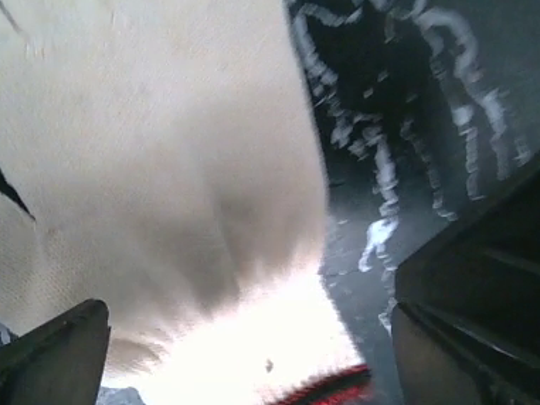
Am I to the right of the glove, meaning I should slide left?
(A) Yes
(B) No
(A)
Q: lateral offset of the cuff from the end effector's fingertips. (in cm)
1.0 cm right
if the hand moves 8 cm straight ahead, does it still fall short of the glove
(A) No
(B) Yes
(A)
